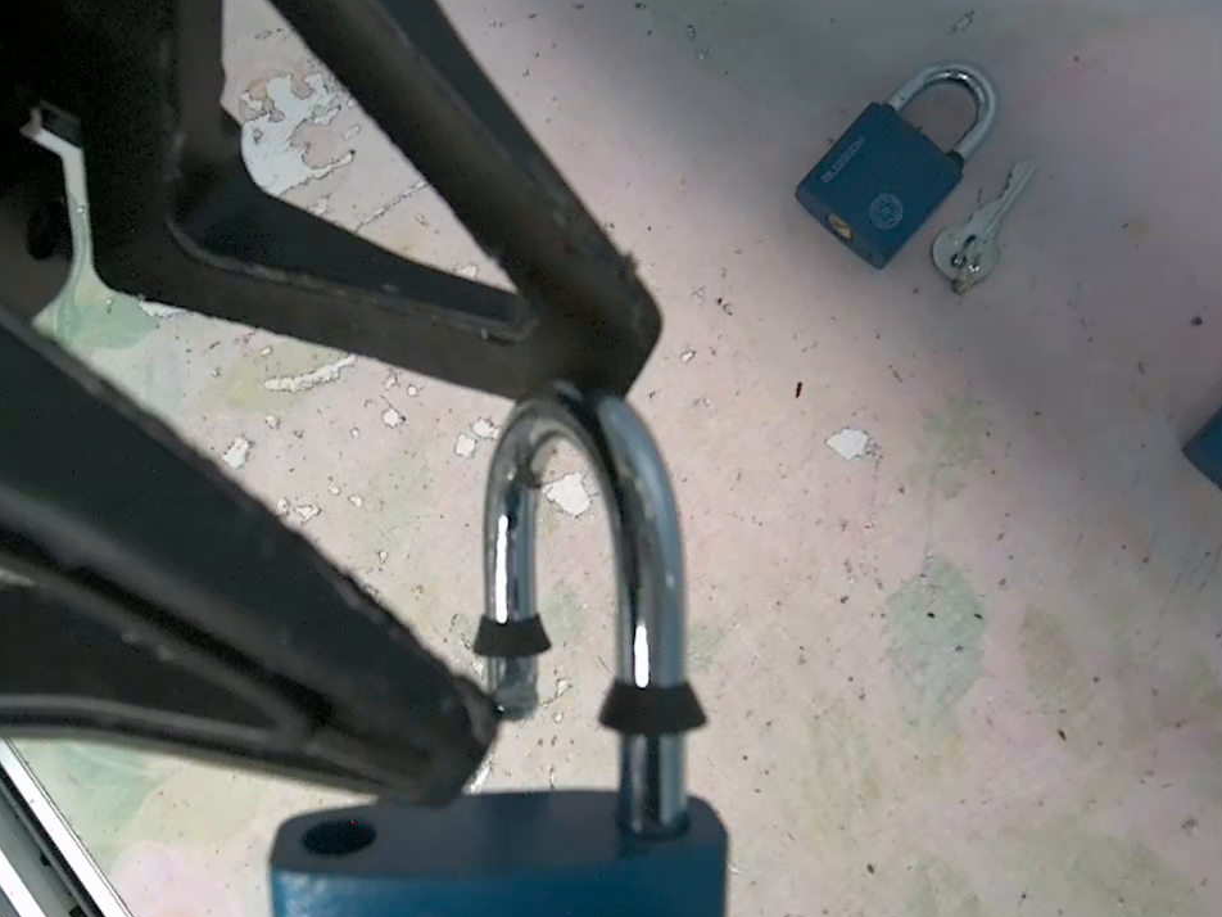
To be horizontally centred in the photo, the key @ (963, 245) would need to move left.
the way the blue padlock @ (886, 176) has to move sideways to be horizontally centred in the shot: left.
